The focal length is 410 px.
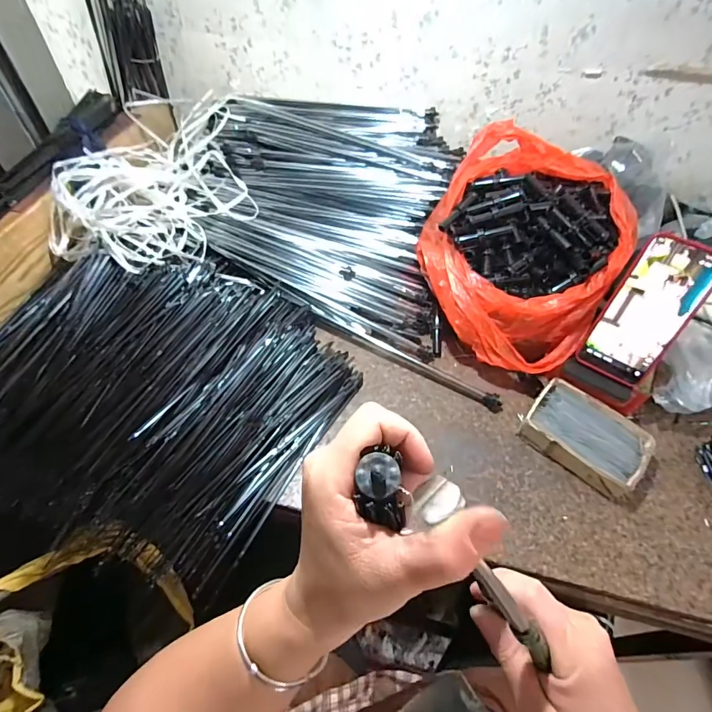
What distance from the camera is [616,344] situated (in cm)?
48.7

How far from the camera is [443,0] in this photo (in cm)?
59.9

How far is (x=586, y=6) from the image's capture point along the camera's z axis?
1.878 feet

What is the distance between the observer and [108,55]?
2.230 feet

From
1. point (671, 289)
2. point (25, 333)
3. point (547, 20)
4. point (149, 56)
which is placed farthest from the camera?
point (149, 56)

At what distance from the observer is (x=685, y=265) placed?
44.0 cm

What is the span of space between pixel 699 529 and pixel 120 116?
3.312ft

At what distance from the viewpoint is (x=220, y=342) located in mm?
517

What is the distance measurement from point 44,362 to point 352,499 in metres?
0.484

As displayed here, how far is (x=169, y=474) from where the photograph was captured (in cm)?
44.8

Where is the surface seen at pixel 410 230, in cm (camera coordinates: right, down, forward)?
(8.6, -19.9, 65.8)

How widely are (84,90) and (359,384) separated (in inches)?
25.12

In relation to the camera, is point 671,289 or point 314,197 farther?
point 314,197

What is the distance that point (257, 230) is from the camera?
2.079 feet

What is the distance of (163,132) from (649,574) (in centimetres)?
95.9

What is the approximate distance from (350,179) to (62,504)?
23.40 inches

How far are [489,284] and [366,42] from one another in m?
0.462

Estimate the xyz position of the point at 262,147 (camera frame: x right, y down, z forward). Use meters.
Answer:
(-0.156, -0.348, 0.689)

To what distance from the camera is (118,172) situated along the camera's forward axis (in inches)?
23.00

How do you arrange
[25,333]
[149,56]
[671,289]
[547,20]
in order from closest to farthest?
[671,289] → [25,333] → [547,20] → [149,56]

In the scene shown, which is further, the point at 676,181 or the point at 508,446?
the point at 676,181

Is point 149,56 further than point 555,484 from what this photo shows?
Yes

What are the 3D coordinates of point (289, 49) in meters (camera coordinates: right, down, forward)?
(-0.112, -0.515, 0.695)
